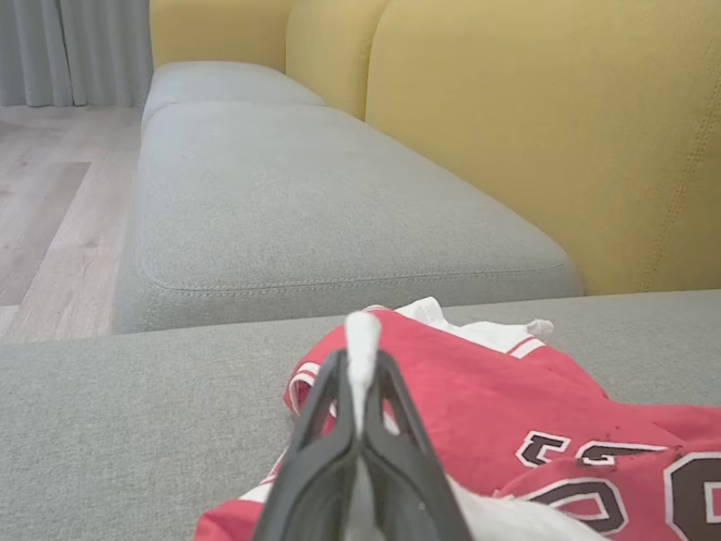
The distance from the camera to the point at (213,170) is 80.8 centimeters.
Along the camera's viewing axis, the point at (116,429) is 27.5 centimeters out.
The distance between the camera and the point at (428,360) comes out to 28.6 centimeters.
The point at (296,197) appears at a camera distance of 69.7 centimeters.
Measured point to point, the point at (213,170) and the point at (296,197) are 18.4 centimeters apart.
